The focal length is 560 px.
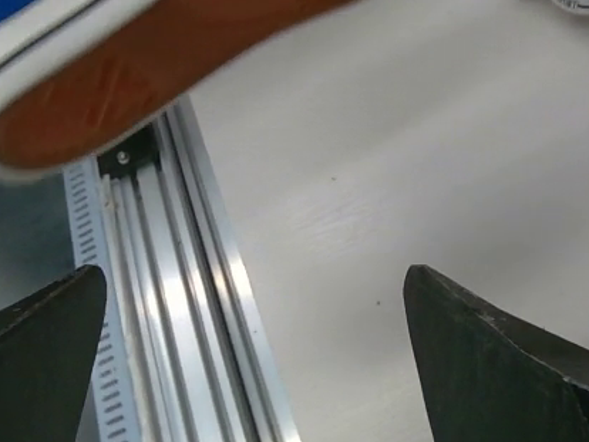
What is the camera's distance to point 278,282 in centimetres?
48.1

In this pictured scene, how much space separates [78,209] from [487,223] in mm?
409

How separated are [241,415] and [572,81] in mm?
383

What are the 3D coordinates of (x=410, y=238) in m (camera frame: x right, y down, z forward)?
(0.093, 0.014, 0.457)

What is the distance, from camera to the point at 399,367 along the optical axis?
1.381ft

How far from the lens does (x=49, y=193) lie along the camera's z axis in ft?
2.01

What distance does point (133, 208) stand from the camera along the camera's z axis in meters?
0.57

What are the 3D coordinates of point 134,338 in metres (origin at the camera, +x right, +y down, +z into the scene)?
(-0.145, 0.107, 0.503)

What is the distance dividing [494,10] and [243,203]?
29.3cm

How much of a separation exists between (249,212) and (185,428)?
0.19 m

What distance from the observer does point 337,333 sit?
44.6 cm

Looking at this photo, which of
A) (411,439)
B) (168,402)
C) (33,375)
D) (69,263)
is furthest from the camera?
(69,263)

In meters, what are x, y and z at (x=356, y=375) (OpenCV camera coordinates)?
(0.046, 0.117, 0.429)

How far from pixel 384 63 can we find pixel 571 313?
10.87 inches

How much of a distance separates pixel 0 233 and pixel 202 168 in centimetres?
25.5

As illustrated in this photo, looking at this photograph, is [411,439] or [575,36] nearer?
[411,439]

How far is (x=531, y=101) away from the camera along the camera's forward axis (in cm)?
46.7

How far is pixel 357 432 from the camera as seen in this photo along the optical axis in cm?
41.3

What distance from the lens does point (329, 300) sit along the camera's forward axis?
460 millimetres

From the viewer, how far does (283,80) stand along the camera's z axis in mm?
567

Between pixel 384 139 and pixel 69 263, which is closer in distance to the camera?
pixel 384 139

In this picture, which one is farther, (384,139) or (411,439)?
(384,139)

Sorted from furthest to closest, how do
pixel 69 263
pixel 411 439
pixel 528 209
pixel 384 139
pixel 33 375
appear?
1. pixel 69 263
2. pixel 384 139
3. pixel 528 209
4. pixel 411 439
5. pixel 33 375
